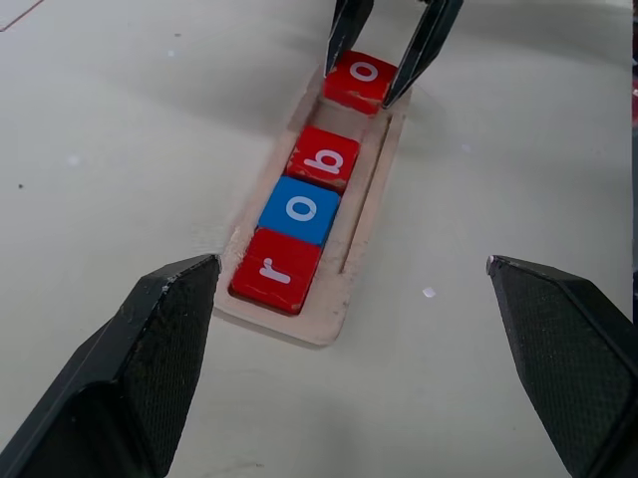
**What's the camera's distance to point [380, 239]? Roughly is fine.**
19 cm

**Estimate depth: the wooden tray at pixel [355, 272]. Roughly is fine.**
18 cm

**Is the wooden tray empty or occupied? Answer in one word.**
Occupied

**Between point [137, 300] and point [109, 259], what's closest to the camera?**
point [137, 300]

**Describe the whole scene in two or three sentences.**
A dark gripper holds a red tile marked with a white letter "o" at the far end of a shallow wooden tray. Three more tiles, a red "r", a blue "o" and a red "b", already sit in a row in the tray. The tray rests on a pale, mostly bare surface with a few small specks and marks.

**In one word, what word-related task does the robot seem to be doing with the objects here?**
Spelling

